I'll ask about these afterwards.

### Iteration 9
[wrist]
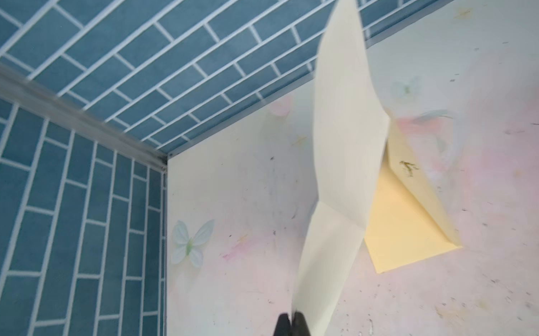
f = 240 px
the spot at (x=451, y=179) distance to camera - 307 millimeters
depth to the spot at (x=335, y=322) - 311 millimeters
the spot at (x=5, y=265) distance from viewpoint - 353 millimeters

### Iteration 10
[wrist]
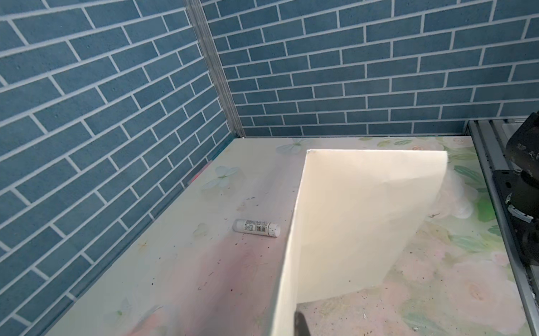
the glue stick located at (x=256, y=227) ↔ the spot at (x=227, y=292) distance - 122 millimeters
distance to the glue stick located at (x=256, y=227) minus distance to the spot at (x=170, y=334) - 102 millimeters
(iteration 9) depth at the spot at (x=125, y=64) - 459 millimeters

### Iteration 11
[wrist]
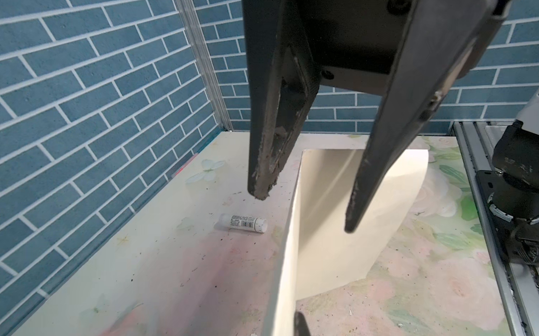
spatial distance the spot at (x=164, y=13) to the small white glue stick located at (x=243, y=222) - 578 millimeters
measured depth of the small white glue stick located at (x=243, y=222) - 471 millimeters
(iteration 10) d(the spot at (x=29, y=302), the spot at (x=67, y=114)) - 330 millimeters
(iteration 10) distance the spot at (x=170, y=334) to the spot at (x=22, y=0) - 571 millimeters
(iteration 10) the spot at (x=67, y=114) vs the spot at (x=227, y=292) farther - The spot at (x=67, y=114)
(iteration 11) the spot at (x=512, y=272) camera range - 307 millimeters
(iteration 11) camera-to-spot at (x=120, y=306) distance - 415 millimeters
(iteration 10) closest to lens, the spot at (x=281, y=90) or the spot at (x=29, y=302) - The spot at (x=29, y=302)
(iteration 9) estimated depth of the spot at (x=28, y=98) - 454 millimeters
